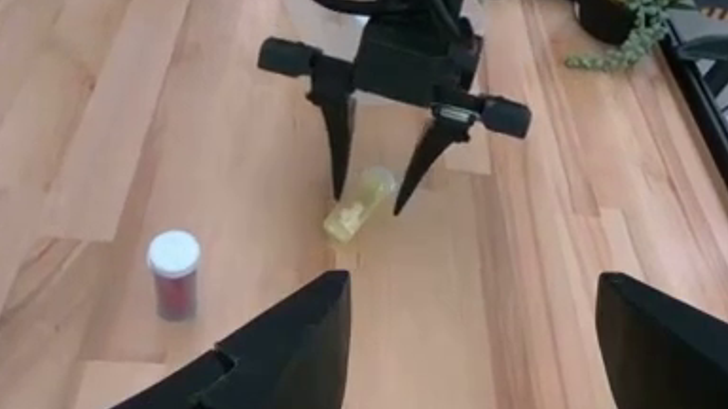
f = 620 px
- Estimate, in the real 3D scene, the distance from the spot at x=715, y=19 to the spot at x=213, y=173.
- roughly 108.7 inches
- I want to know how far the spot at x=334, y=230 is from the camera.
- roughly 17.5 inches
- How far is the spot at x=715, y=19 beyond the spot at x=18, y=146 as seen from the camera?
- roughly 82.1 inches
- camera to the spot at x=609, y=224 distance pls
- roughly 20.0 inches
- Is the spot at x=213, y=173 located more distant from the camera compared to the spot at x=491, y=148? Write 1 for yes and 0 for no.
- 0
- What distance is the spot at x=450, y=165 from the camera at?
- roughly 20.1 inches
